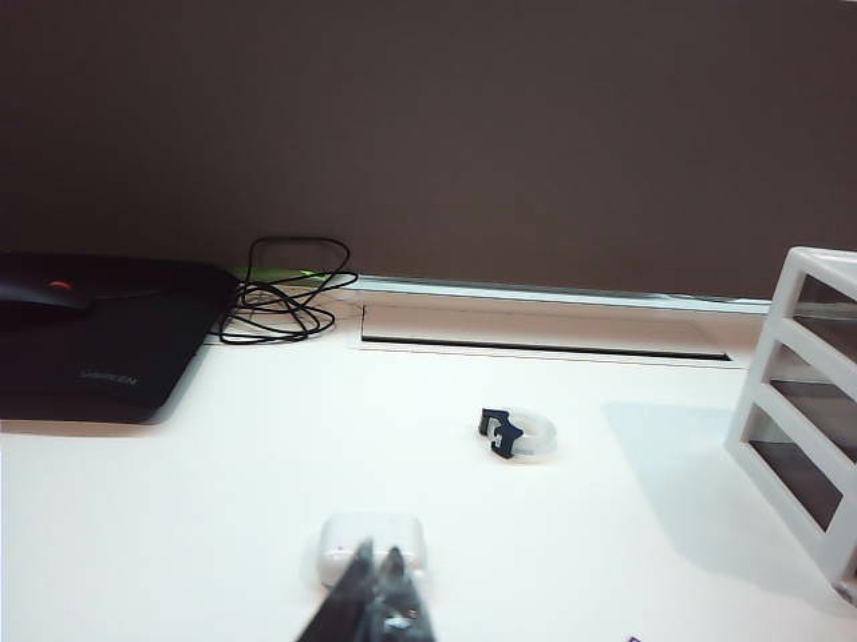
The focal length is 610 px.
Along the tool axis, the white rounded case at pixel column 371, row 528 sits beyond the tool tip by 16 cm.
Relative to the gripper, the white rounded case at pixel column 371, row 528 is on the left.
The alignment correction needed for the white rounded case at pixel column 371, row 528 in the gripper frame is 3 cm to the left and 17 cm down.
